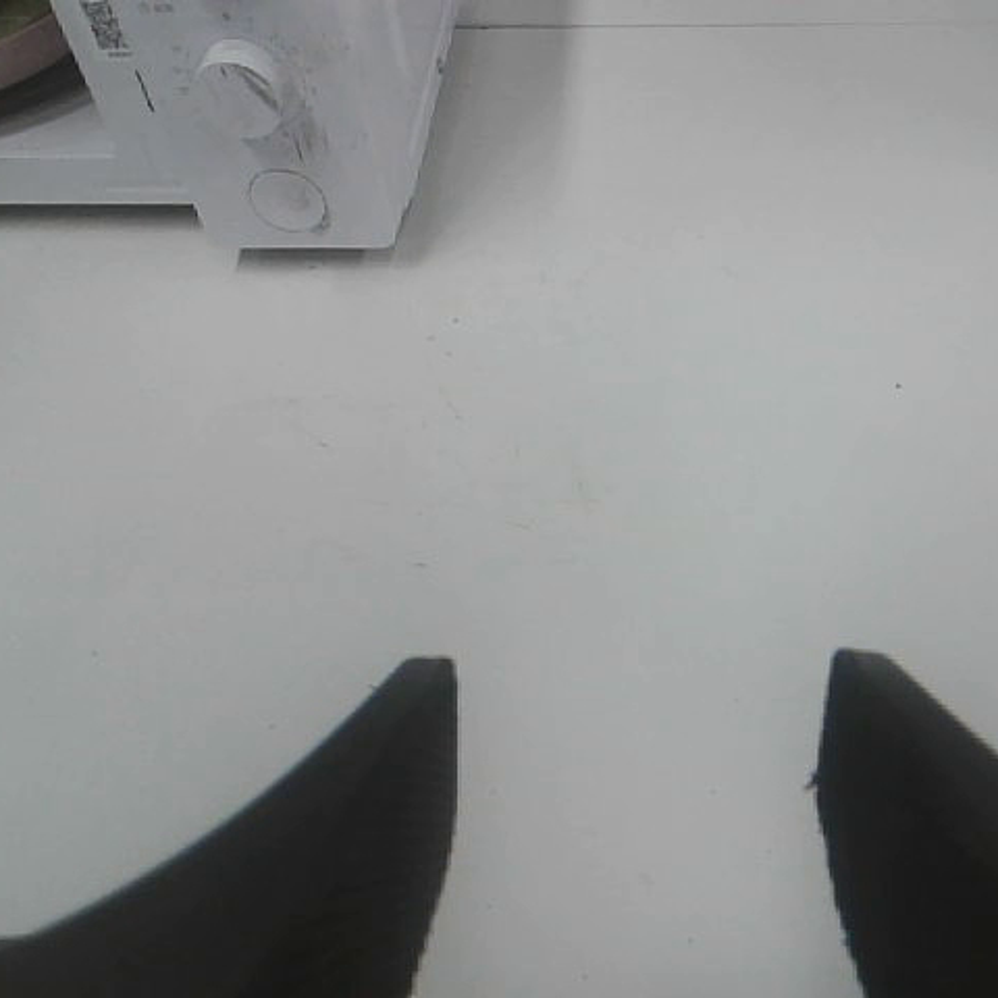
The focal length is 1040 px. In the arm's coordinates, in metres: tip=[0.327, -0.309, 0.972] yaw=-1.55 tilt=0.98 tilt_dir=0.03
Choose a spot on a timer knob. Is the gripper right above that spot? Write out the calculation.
Timer knob: pixel (246, 86)
Spot straight below the gripper: below the picture
Error right in the picture ≈ -0.157 m
Error up in the picture ≈ 0.334 m
Picture right, in the arm's axes = (cos(yaw), sin(yaw)) = (cos(-1.55), sin(-1.55)) = (0.021, -1.000)
Picture up, in the arm's axes = (-sin(yaw), cos(yaw)) = (1.000, 0.021)
Move = error right · picture right + error up · picture up = -0.157 · (0.021, -1.000) + 0.334 · (1.000, 0.021) = (0.331, 0.164) m
Target = tip + move = (0.327, -0.309) + (0.331, 0.164) = (0.658, -0.145) m
Length of the move = √(0.331² + 0.164²) = 0.369 m
Lined up (within 0.02 m)? 0.369 ≥ 0.02, so no
